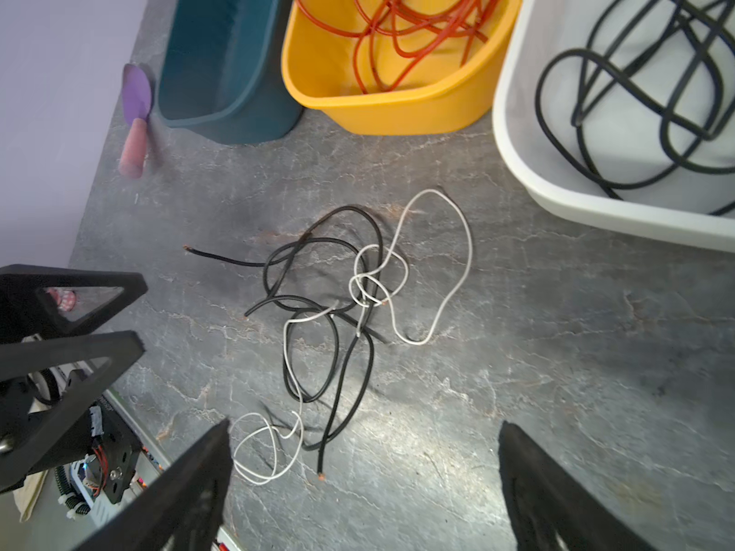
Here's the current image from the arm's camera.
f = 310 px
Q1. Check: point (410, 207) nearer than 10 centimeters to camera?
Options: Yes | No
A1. No

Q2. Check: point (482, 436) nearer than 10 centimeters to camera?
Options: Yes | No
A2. No

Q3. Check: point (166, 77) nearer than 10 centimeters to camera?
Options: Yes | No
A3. No

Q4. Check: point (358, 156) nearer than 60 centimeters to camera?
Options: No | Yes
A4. Yes

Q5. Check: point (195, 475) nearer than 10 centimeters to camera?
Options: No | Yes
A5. Yes

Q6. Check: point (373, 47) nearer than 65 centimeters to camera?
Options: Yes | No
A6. Yes

